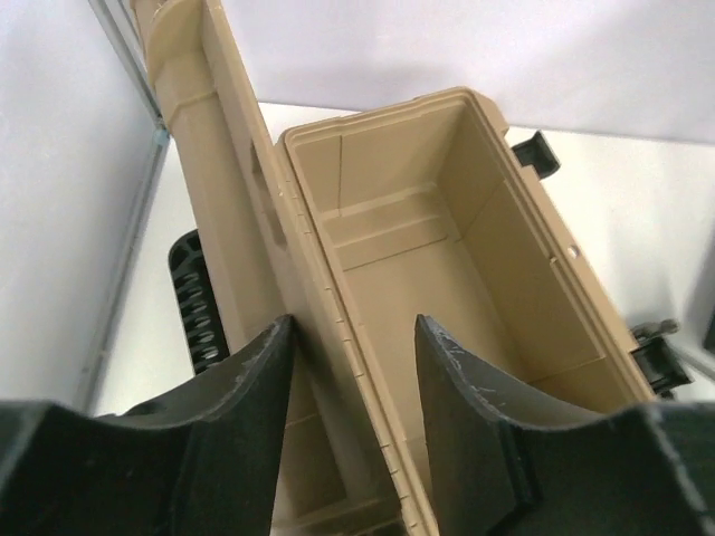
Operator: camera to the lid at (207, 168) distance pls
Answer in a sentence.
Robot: I'd estimate 178 millimetres.
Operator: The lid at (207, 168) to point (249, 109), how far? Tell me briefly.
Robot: Estimated: 35 millimetres.
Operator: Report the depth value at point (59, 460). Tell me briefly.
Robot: About 39 millimetres from the camera.
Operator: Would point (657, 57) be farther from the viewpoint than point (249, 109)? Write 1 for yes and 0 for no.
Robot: 1
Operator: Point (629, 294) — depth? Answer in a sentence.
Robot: That's 596 millimetres.
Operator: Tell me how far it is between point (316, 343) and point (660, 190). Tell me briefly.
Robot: Close to 725 millimetres.
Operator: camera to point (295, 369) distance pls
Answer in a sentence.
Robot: The camera is 145 millimetres from point (295, 369).
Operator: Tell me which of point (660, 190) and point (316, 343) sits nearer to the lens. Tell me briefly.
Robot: Point (316, 343), by the look of it.
